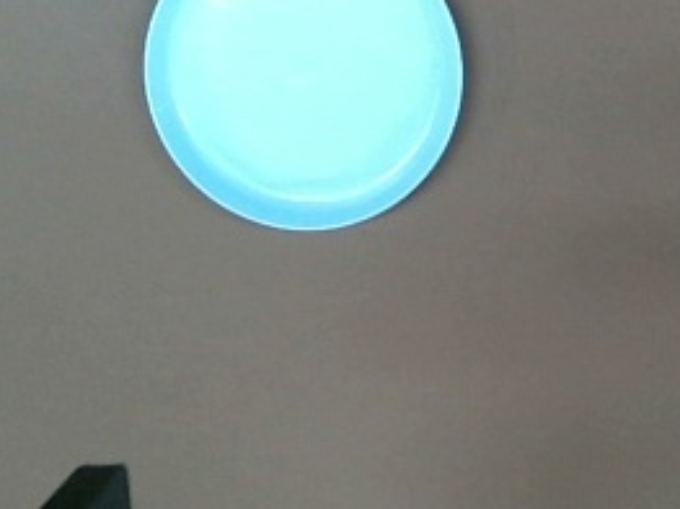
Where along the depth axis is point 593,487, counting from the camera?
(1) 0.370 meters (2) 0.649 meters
(2)
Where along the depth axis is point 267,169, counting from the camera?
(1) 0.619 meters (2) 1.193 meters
(1)
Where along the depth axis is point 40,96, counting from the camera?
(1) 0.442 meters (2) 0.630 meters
(2)
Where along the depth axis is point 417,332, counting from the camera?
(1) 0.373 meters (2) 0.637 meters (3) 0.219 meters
(2)
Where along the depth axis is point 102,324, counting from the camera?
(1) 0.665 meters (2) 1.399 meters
(1)
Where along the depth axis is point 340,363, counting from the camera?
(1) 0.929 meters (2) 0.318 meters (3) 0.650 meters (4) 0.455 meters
(3)
